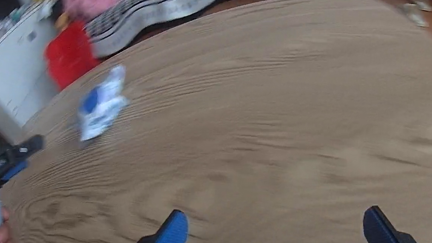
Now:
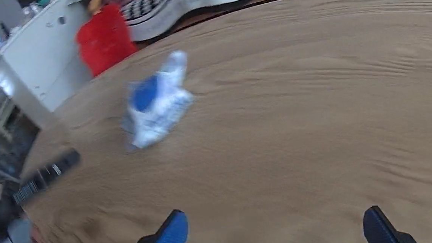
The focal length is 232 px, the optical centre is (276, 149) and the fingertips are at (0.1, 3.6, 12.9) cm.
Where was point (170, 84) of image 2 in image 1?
[109, 92]
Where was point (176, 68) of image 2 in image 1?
[115, 80]
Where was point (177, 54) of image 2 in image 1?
[117, 68]
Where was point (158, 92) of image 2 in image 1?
[98, 99]
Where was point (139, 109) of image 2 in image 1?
[87, 113]
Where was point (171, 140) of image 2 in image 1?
[110, 135]
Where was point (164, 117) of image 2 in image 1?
[104, 118]
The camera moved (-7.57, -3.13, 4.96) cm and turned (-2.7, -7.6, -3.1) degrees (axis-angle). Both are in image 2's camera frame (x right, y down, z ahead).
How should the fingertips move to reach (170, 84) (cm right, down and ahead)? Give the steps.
In image 1: (109, 92)
Lens distortion: too large to triangulate
Estimated depth: about 21.7 cm
Right of the camera: about -11.1 cm
Down from the camera: about -6.7 cm
Offset = (right, down, depth) - fingertips = (-11.1, -6.7, 21.7) - (0.1, 3.6, 12.9) = (-11.2, -10.3, 8.8) cm
Would closing now pinch that exact spot? no
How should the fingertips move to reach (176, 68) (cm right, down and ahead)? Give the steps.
In image 1: (115, 80)
Lens distortion: too large to triangulate
Estimated depth: about 22.9 cm
Right of the camera: about -11.0 cm
Down from the camera: about -8.9 cm
Offset = (right, down, depth) - fingertips = (-11.0, -8.9, 22.9) - (0.1, 3.6, 12.9) = (-11.1, -12.5, 10.0) cm
Would closing now pinch that exact spot? no
